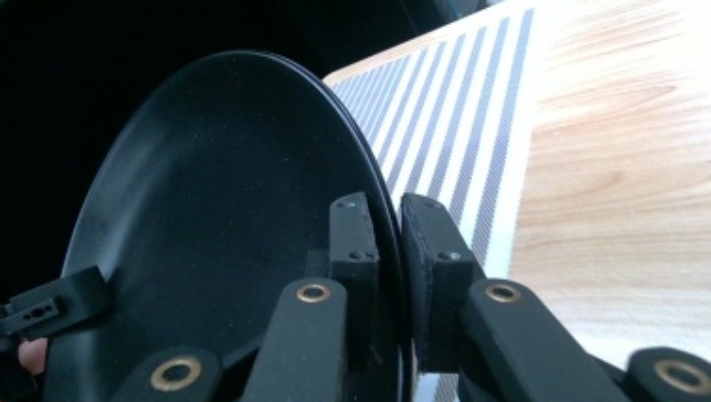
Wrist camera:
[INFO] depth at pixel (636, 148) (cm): 22.8
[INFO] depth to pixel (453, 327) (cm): 7.6
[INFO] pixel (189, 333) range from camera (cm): 17.0
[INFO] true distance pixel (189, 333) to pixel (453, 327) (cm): 13.2
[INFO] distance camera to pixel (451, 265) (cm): 7.3
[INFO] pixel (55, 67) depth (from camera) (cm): 90.6
